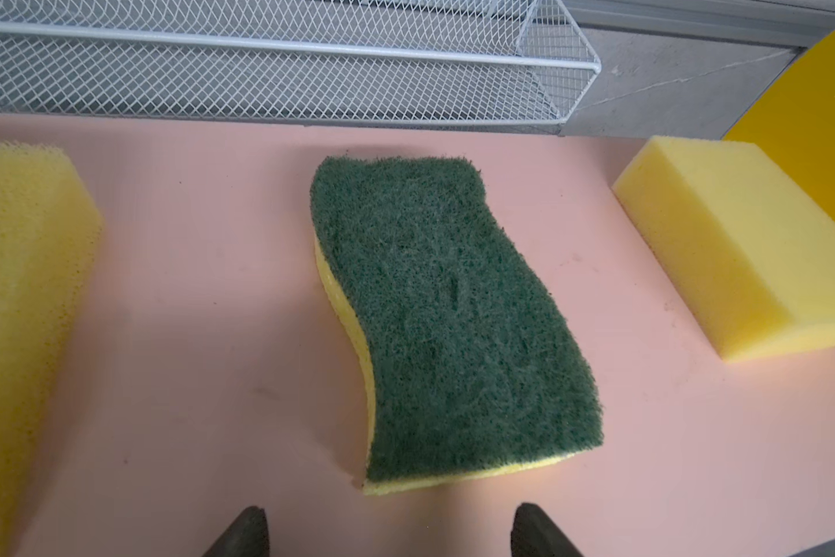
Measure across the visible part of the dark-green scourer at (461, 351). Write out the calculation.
Real size ~ 11.0 cm
Endpoints: (421, 157), (488, 475)
Apparent size = sqrt((488 - 421)**2 + (475 - 157)**2) = 325 px
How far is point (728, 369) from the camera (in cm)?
15.7
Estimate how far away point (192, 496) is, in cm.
10.1
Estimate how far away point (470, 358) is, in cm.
11.1
